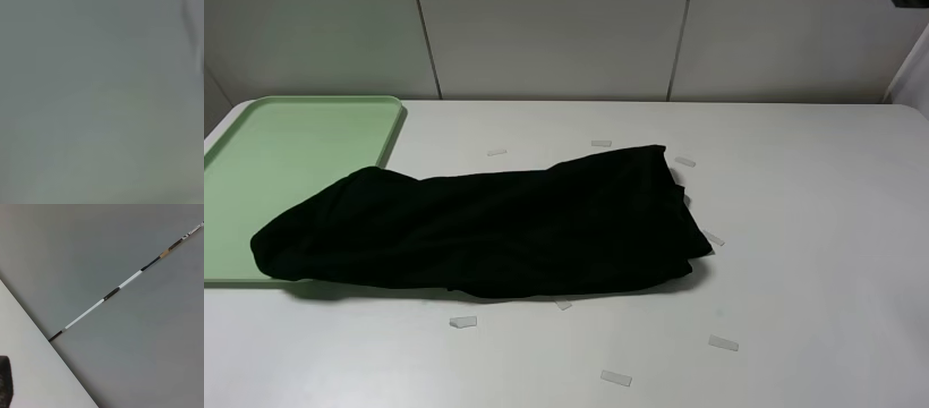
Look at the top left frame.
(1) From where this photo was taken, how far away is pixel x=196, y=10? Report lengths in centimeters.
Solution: I'd say 59.0cm.
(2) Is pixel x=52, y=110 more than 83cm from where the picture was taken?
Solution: no
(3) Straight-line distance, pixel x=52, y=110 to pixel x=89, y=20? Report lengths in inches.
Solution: About 4.8in, straight-line.
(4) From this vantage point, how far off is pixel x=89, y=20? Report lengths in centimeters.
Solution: It's roughly 58.0cm from the lens.
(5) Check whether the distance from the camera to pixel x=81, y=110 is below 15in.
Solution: no
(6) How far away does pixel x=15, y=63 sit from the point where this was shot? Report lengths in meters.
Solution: I'd say 0.596m.
